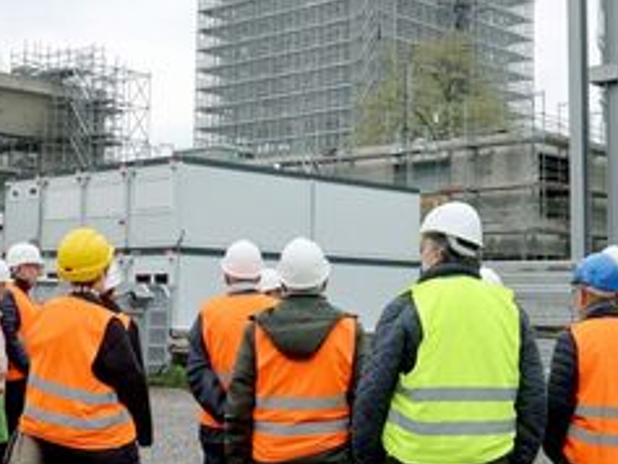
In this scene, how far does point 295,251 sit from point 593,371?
60.8 inches

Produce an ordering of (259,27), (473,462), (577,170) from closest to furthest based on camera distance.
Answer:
(473,462)
(577,170)
(259,27)

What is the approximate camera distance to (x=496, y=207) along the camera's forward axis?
116 feet

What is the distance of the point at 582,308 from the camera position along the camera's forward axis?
5.41 metres

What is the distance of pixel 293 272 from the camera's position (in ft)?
16.3

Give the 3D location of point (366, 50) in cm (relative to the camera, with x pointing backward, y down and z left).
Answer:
(-6384, -1088, -347)

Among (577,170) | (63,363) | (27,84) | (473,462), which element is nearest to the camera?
(473,462)

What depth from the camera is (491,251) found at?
3541cm

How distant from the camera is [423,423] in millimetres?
4272

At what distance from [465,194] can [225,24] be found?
3944cm

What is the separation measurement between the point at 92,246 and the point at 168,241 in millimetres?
13295

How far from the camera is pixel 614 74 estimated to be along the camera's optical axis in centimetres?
1371

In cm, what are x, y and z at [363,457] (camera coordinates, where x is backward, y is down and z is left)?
(-435, 90, -22)

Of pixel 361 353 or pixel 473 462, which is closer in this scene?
pixel 473 462

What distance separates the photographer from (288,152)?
213ft

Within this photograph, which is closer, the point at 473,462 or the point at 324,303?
the point at 473,462

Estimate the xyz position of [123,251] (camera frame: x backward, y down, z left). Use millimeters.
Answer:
(-19168, 331, 3243)

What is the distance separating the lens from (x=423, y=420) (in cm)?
427

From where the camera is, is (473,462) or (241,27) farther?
(241,27)

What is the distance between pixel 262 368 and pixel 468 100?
147 feet

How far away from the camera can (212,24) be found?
240ft

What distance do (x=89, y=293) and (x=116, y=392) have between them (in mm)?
510

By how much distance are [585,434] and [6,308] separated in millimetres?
4621
